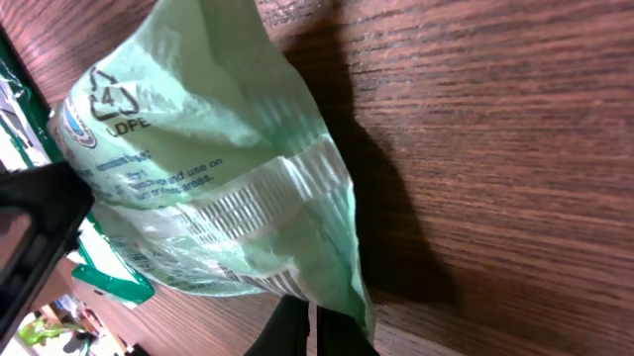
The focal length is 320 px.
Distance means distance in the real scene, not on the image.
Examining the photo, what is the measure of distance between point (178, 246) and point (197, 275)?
0.052 feet

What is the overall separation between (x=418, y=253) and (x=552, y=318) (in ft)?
0.083

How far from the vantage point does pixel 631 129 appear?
0.129 feet

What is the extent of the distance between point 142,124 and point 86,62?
0.087m

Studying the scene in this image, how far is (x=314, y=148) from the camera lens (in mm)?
62

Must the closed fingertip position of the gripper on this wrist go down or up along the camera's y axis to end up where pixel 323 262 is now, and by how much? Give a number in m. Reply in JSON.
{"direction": "up", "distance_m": 0.016}

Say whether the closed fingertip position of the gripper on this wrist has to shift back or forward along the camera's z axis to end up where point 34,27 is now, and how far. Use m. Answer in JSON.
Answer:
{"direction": "forward", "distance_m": 0.042}

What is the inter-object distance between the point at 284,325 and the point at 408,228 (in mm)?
32

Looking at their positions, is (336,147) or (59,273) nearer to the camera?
(336,147)

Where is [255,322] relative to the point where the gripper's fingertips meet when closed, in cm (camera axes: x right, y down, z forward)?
(-2.6, 3.1, 4.9)

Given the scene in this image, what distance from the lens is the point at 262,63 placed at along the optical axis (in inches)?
2.24

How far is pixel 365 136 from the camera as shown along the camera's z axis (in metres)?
0.063

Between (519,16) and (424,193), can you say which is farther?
(424,193)

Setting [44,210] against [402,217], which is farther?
[44,210]

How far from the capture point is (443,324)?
0.074 metres

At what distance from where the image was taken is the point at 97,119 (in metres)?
0.067

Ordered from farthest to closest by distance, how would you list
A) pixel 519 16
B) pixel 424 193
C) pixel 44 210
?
pixel 44 210 > pixel 424 193 > pixel 519 16

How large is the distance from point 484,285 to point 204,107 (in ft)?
0.206

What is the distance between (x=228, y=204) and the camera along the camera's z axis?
66 millimetres

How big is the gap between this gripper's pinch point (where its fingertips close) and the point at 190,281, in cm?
4.1

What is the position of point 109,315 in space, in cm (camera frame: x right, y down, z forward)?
(-31.5, 21.4, 49.0)

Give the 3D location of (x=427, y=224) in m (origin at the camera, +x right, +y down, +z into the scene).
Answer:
(0.023, 0.010, 0.064)

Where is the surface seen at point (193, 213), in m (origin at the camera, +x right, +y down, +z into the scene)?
(-0.026, 0.008, 0.071)

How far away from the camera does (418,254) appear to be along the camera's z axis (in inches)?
2.71

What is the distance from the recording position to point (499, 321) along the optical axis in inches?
2.54

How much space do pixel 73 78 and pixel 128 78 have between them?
10.8 centimetres

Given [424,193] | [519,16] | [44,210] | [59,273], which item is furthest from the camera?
[59,273]
